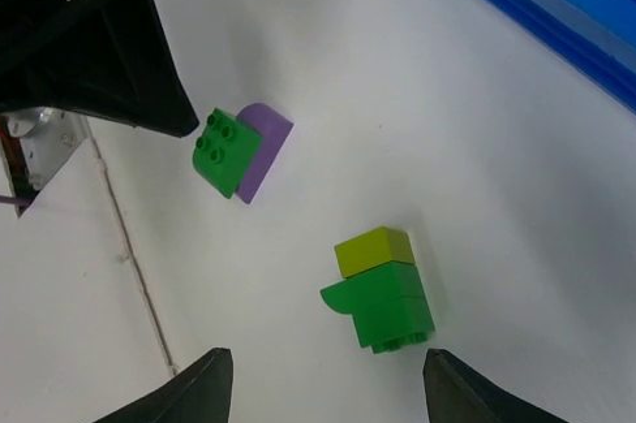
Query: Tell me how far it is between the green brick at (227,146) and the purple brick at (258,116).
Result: Somewhere around 36 millimeters.
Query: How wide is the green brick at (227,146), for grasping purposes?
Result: My estimate is 38 millimeters.
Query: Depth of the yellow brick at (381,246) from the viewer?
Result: The depth is 268 millimeters.
